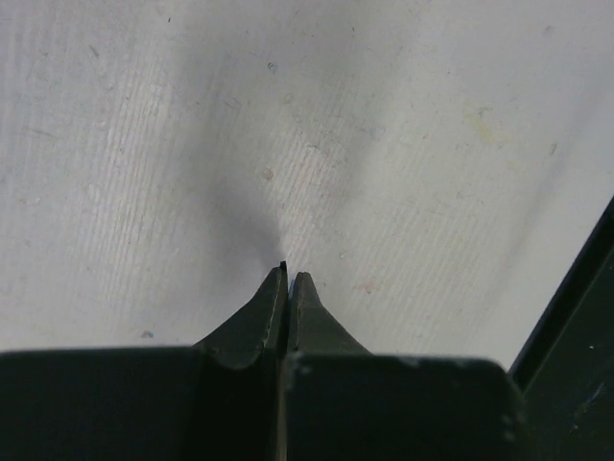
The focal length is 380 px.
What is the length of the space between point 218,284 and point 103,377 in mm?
147

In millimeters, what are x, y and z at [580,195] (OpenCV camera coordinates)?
(157, -22, 212)

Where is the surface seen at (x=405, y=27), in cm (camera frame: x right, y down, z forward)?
(4.3, -8.8, 15.9)

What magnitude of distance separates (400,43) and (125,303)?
0.167m

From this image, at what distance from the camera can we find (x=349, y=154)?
0.562 ft

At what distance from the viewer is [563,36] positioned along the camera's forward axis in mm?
177

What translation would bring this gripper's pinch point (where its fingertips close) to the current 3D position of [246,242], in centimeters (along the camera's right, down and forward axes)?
(-2.2, -1.4, 2.4)

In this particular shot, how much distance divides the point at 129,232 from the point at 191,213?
0.088 feet

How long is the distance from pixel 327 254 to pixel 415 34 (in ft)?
0.347

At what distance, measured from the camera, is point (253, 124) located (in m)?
0.157

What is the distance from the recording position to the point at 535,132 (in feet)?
0.627

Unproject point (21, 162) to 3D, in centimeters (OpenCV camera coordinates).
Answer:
(-10.8, -2.7, 14.2)

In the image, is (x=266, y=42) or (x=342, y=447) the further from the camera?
(x=266, y=42)

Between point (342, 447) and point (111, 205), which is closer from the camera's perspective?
point (342, 447)

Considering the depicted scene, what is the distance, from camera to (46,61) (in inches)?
5.24

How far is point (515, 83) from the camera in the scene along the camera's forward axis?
0.179 metres

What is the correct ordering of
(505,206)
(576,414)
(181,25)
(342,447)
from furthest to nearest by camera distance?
(576,414) > (505,206) > (181,25) > (342,447)

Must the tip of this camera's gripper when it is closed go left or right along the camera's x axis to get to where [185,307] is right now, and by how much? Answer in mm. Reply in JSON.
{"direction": "left", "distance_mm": 51}

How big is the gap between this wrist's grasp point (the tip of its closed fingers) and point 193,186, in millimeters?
57

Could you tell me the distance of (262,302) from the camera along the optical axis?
10.8 centimetres

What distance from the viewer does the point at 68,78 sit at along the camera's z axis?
136mm

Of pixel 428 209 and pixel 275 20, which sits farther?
pixel 428 209

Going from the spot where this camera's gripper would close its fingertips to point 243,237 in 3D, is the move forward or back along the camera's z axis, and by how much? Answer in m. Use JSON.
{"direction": "forward", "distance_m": 0.023}

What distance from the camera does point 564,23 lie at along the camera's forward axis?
175 mm

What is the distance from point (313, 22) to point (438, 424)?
156mm

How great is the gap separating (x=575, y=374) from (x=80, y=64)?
0.346 metres

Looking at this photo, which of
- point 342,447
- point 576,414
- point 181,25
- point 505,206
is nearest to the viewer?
point 342,447
